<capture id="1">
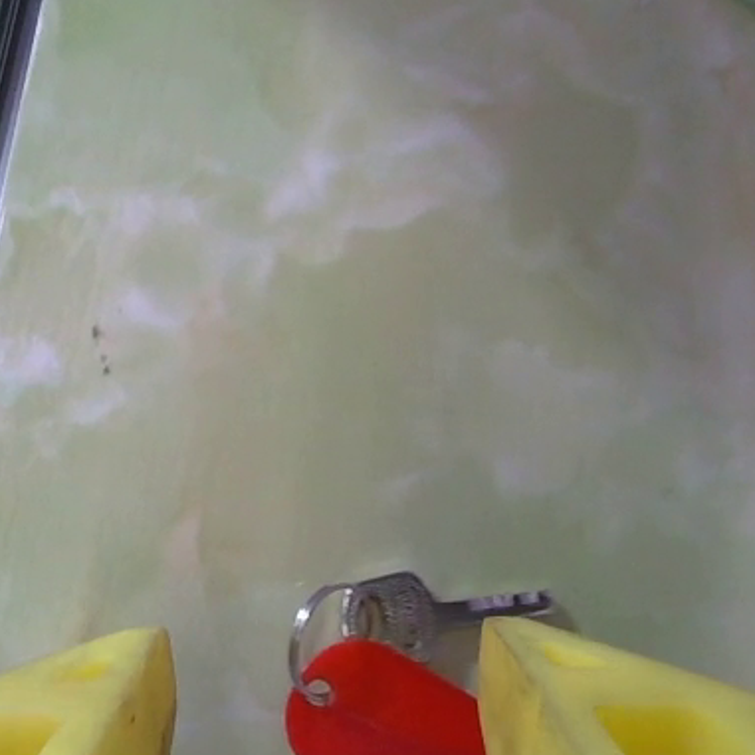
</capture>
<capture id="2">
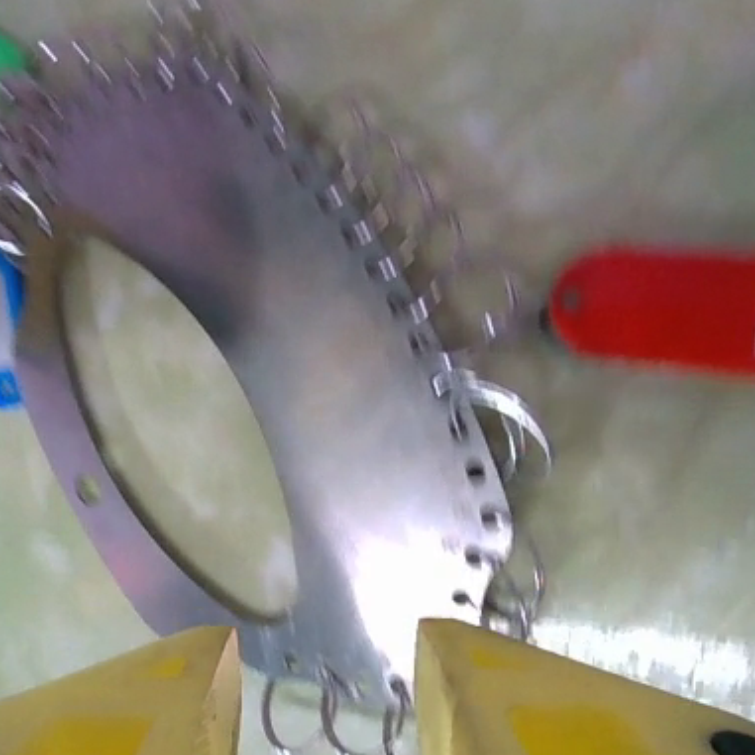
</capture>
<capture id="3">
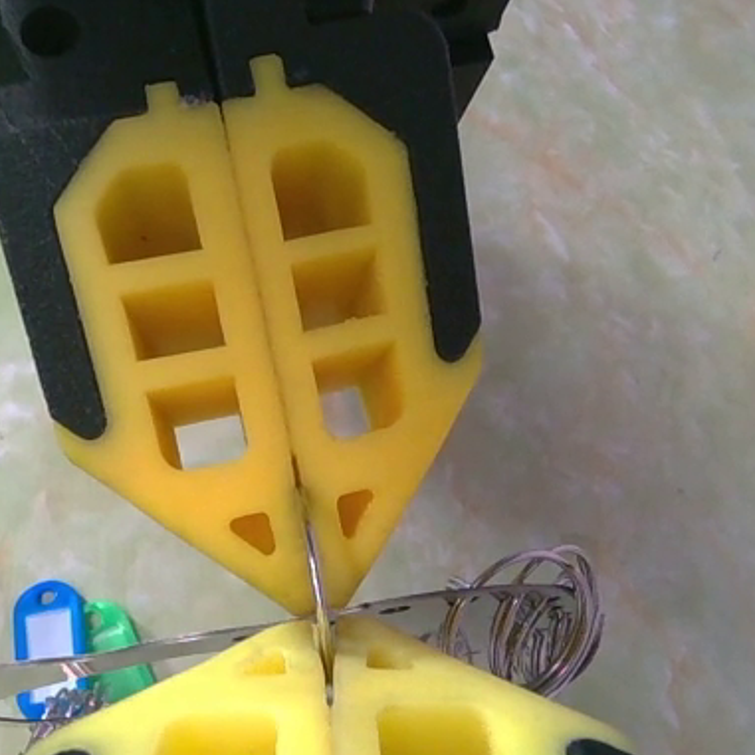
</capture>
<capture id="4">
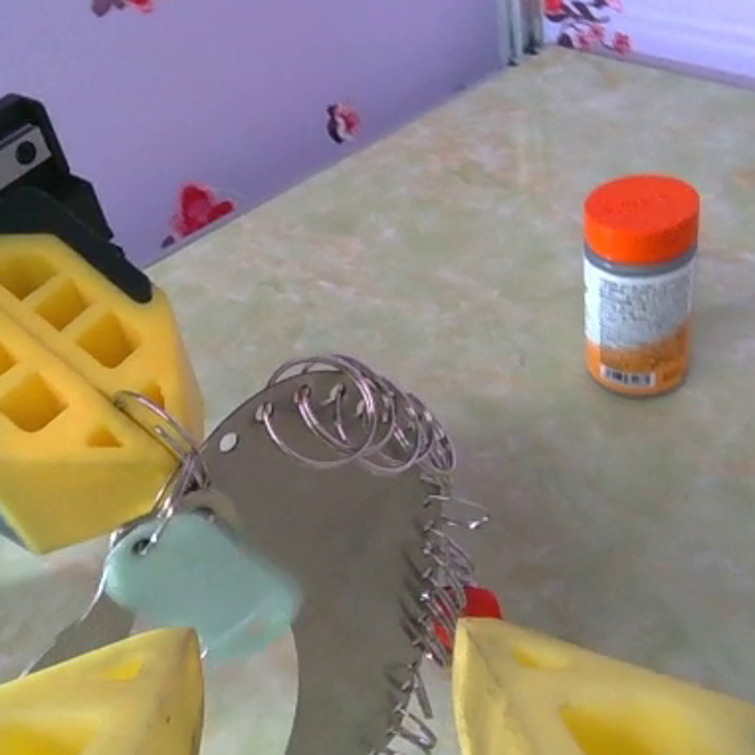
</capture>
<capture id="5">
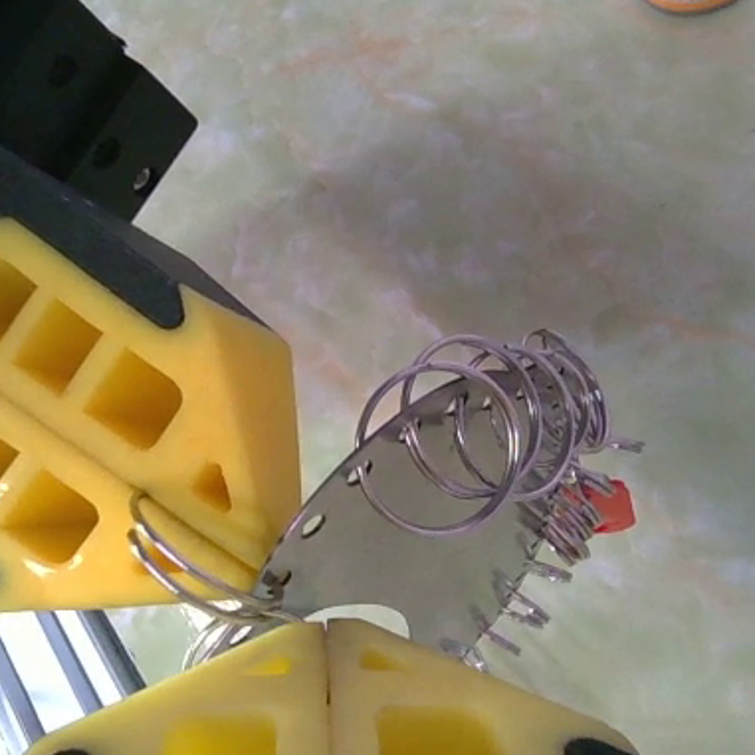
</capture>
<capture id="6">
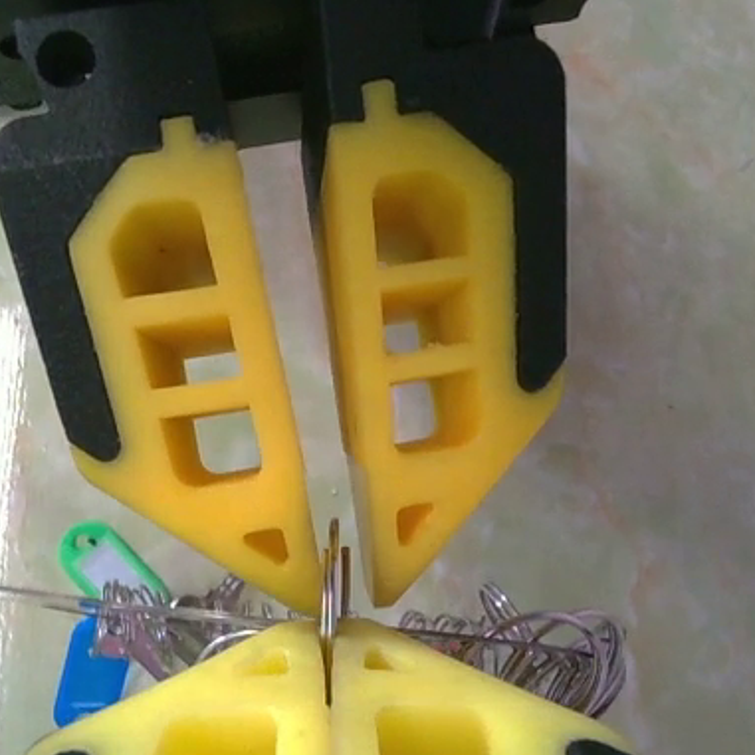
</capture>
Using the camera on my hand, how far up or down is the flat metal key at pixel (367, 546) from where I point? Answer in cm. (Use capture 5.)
up by 0.4
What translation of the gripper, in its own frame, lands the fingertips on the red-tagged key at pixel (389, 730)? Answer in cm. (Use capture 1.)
right by 1.0, down by 2.7, forward by 1.2
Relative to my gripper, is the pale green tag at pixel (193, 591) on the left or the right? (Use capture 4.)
left
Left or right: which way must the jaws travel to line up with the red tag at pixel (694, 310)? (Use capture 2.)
right
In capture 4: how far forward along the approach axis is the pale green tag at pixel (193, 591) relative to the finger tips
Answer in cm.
5.0
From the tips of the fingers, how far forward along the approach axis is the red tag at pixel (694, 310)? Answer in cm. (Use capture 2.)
6.1
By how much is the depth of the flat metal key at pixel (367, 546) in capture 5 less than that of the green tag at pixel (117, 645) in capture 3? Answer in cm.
15.2
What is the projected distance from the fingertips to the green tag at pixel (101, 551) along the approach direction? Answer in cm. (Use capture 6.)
16.1
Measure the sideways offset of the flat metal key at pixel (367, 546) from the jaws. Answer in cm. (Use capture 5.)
right by 0.6
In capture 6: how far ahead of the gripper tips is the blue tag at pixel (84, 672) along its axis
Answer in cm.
12.7
